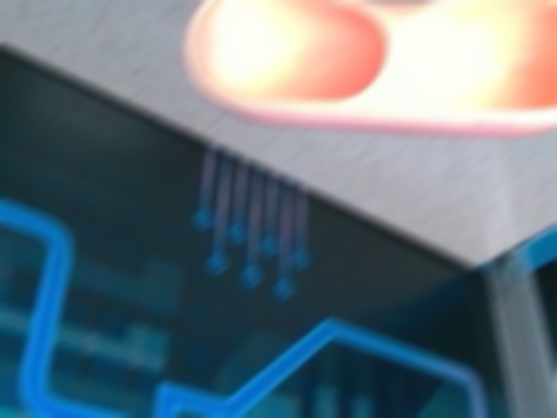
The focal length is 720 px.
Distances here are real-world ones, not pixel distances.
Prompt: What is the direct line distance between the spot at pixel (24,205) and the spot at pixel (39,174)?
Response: That's roughly 3.2 cm.

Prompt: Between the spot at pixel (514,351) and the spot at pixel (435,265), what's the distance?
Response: The distance is about 13.8 cm.

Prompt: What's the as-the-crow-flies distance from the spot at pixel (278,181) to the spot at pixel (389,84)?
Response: Roughly 63.2 cm.

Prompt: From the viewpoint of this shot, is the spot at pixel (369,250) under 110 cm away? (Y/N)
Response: Y.

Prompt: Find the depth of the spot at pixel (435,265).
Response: Depth: 83.4 cm.

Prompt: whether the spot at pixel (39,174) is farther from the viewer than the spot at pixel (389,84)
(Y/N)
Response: Y.

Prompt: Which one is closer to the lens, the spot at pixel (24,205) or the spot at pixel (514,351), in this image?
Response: The spot at pixel (24,205), I think.

